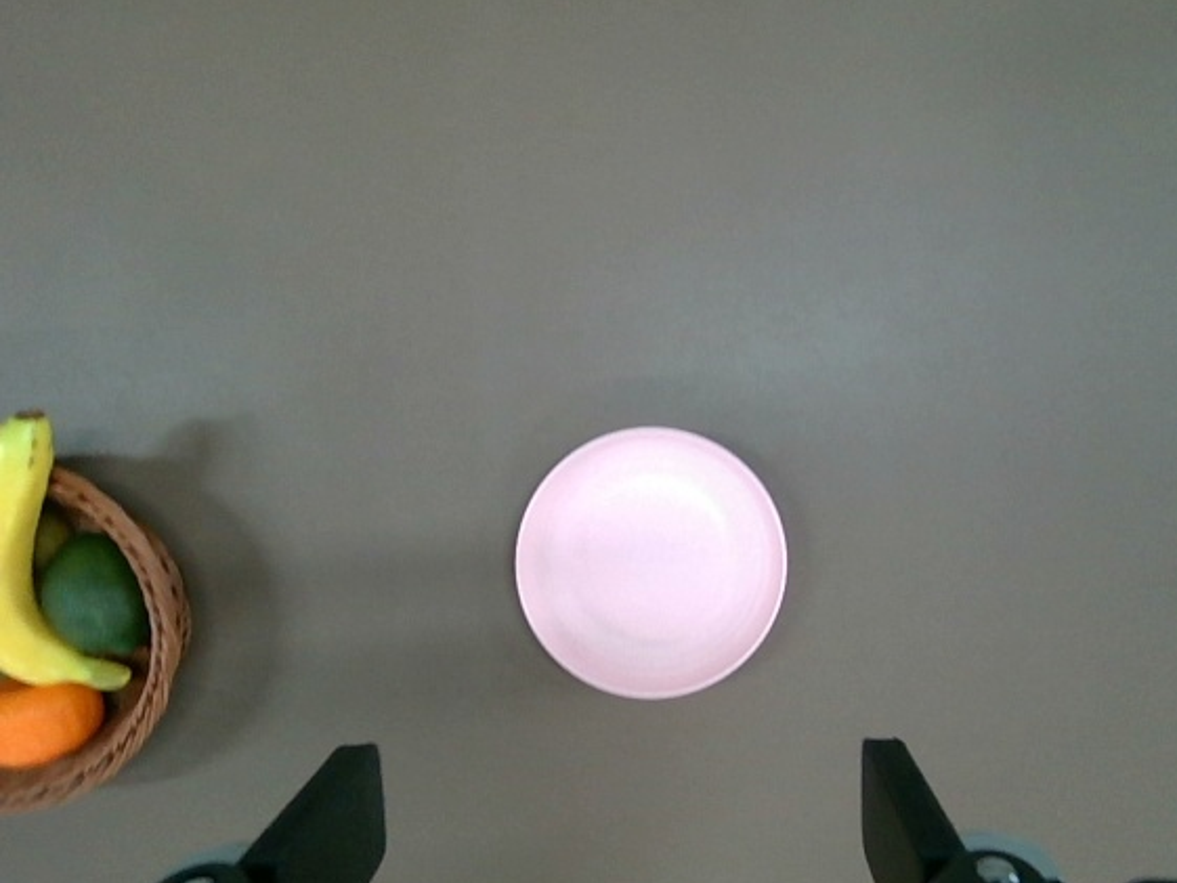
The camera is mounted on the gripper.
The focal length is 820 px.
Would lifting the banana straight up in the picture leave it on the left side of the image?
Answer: yes
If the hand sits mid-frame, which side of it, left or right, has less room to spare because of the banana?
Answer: left
